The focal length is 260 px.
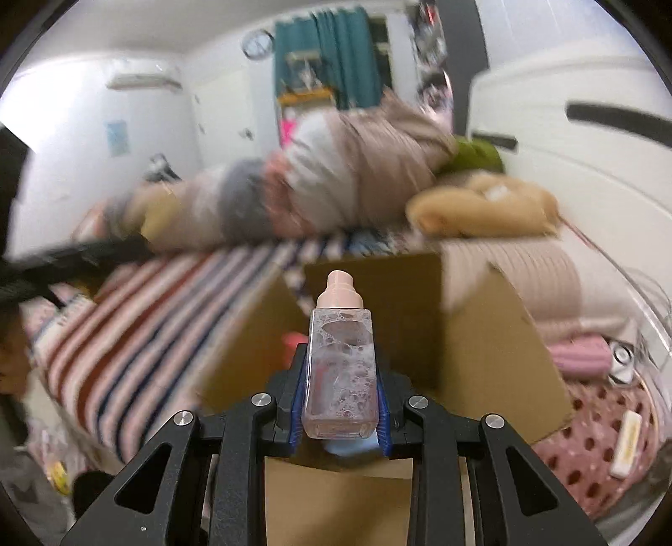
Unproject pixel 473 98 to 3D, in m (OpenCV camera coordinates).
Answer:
(0.722, -0.980, 0.932)

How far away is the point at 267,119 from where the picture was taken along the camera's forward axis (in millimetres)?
2620

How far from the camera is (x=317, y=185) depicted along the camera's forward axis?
0.586 m

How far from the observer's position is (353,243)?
2.157 ft

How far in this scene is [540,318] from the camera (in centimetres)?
25.5

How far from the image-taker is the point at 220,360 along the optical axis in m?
0.139

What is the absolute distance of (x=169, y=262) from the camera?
0.695 m

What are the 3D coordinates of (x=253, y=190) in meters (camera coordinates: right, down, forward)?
(-0.222, -0.260, 0.647)

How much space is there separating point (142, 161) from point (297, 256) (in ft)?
9.181

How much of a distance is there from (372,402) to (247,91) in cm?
355.4

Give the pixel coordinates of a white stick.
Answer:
[626,450]

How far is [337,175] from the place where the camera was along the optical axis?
1.855ft

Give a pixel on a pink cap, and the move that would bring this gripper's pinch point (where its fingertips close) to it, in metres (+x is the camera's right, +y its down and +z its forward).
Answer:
(340, 294), offset (0.001, -0.033, -0.001)

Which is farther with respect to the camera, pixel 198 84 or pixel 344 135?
pixel 198 84

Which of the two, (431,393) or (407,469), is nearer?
(407,469)

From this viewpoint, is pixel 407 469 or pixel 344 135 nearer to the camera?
pixel 407 469

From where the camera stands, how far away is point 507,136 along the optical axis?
678mm

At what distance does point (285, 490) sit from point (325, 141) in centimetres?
63.2

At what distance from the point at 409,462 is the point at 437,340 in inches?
5.03
